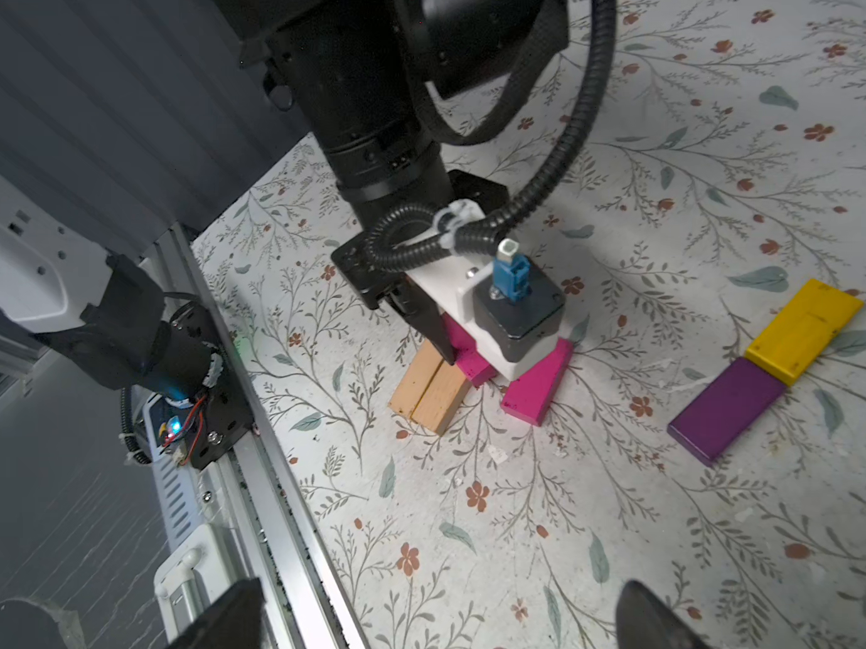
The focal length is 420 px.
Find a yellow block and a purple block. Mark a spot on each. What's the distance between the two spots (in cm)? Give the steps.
Yellow block: at (821, 307), depth ≈ 25.1 cm
Purple block: at (742, 391), depth ≈ 24.9 cm
Gap across the image ≈ 6.7 cm
Depth gap = 25.1 - 24.9 = 0.2 cm
Distance = √(gap across the image² + depth gap²) = √(6.7² + 0.2²) = 6.7 cm
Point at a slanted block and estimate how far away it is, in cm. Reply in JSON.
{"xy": [529, 394], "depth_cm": 29.6}
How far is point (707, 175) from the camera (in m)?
0.330
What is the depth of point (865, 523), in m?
0.215
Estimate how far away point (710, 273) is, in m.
0.298
